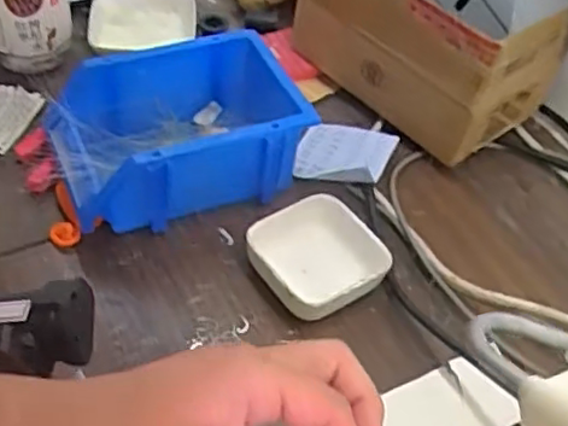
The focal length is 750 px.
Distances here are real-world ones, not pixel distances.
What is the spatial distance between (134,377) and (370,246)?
270 mm

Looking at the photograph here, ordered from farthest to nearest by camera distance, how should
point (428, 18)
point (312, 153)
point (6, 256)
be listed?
point (312, 153)
point (428, 18)
point (6, 256)

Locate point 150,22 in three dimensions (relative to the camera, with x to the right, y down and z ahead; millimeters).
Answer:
(-128, -183, 717)

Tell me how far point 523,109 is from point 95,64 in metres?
0.364

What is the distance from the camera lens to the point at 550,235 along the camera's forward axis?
2.105 ft

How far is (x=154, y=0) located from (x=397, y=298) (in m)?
0.373

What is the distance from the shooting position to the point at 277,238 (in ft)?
1.814

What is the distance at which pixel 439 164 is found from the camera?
665 mm

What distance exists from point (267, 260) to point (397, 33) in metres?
0.220

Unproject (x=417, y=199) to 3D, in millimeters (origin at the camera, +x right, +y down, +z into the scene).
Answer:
(109, -11, 631)

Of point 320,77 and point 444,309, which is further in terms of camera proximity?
point 320,77

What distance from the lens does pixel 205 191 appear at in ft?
1.857

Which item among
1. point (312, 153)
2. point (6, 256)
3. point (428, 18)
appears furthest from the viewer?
point (312, 153)

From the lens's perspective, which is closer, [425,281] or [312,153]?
[425,281]

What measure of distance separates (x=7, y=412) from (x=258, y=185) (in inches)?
12.47

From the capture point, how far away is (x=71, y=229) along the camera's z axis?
0.532m

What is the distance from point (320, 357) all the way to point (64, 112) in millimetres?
325

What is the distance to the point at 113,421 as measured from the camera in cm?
28.1

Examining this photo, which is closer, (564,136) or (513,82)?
(513,82)

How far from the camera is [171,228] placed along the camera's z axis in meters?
0.558

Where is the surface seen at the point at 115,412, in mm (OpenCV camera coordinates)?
(-65, 77, 283)

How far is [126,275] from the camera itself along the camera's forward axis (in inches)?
20.94

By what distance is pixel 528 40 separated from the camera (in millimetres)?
583
